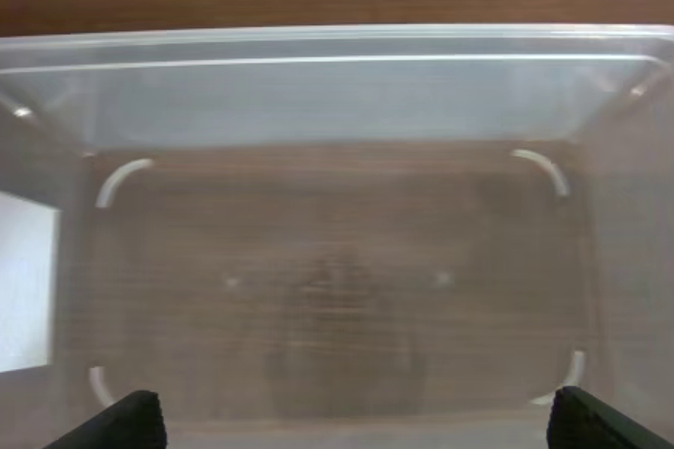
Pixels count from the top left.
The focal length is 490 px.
[request] Moving forward 0.09 m along where it's aimed, does the hand stay short of the container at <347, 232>? Answer yes or no.
[reply] Yes.
[request] is it lined up with the container within 0.02 m or not
Answer yes or no.
[reply] No.
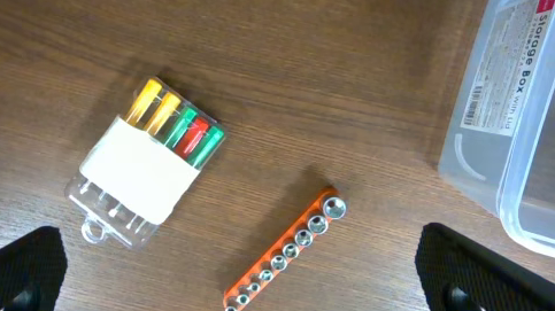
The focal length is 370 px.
[request] Moving forward 0.16 m along where it's aimed, does the hand stay short of the container at <524, 160>? Answer yes or no.
[reply] No.
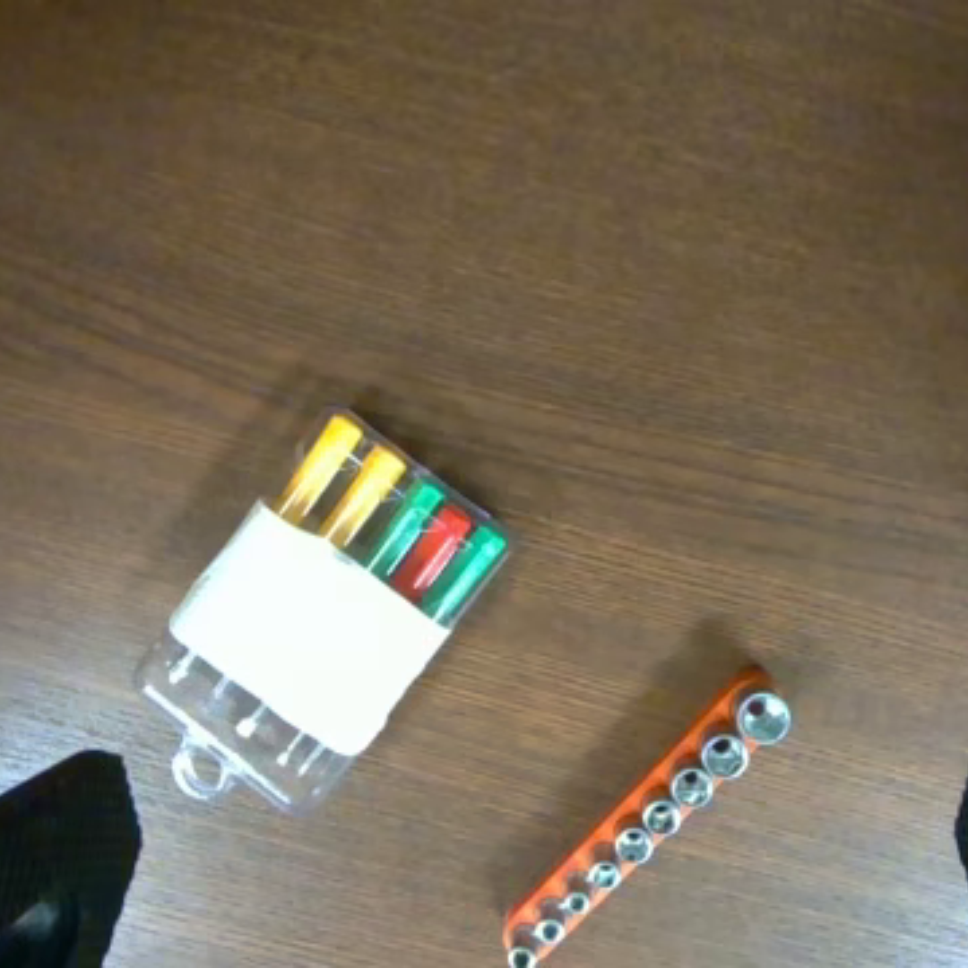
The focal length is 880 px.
[request] Moving forward 0.06 m along where it's aimed, does the hand stay short of the orange socket rail? Answer yes or no.
[reply] Yes.
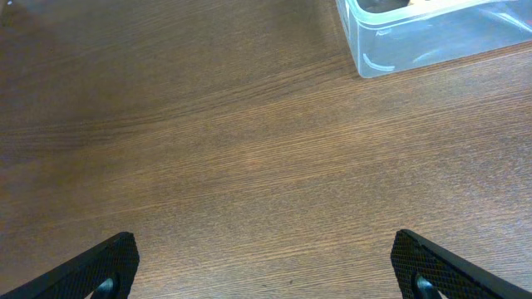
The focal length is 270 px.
[request] Moving forward 0.1 m along where it's aimed, does the hand stay short of the container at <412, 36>? Answer yes or no.
[reply] Yes.
